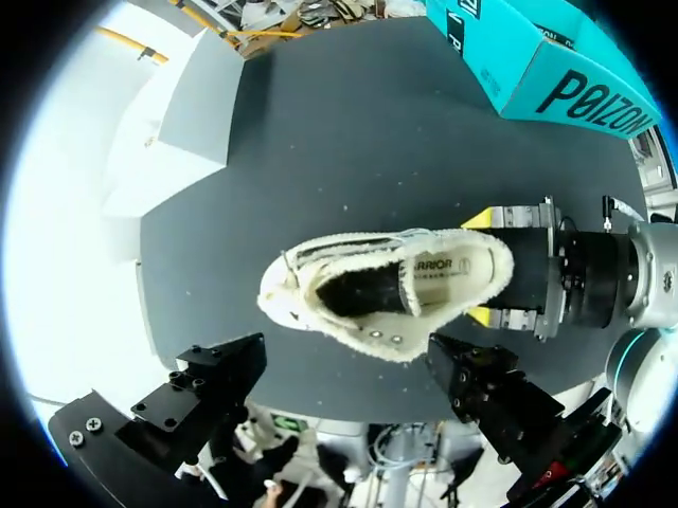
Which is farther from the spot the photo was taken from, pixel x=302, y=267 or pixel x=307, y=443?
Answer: Pixel x=307, y=443
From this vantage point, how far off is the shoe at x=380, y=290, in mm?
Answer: Around 180 millimeters
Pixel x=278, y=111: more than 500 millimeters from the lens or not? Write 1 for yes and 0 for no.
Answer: 0
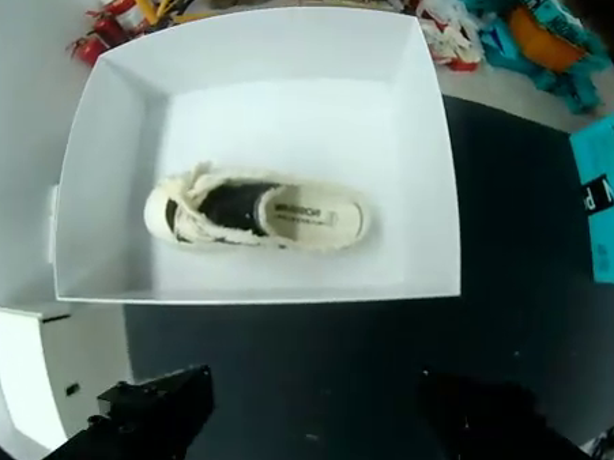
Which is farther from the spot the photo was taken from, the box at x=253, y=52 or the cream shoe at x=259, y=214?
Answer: The box
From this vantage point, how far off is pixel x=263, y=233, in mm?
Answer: Around 269 millimeters
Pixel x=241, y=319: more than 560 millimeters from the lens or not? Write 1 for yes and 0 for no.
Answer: 0
